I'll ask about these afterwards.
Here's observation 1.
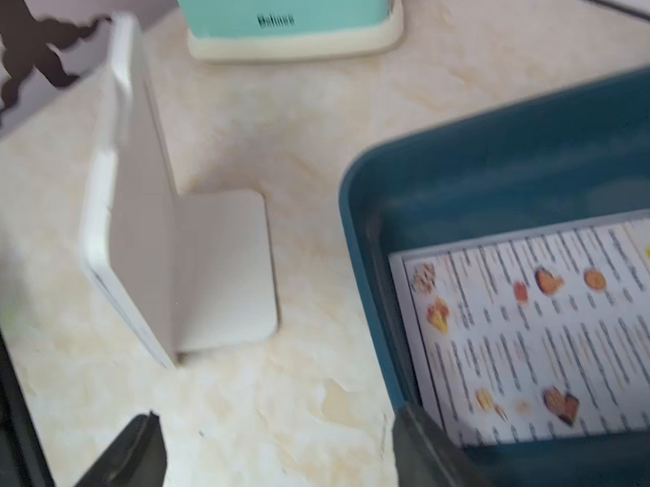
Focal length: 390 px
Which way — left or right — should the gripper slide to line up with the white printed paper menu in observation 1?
right
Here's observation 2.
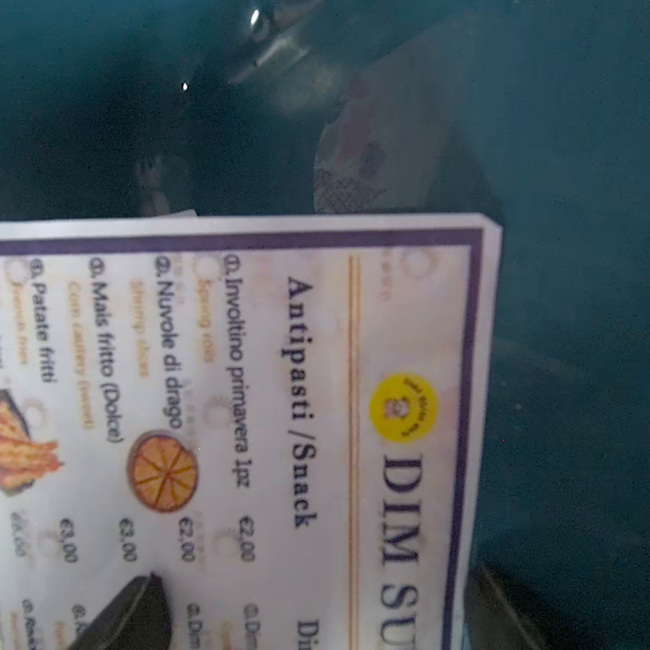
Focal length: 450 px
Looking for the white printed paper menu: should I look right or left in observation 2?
left
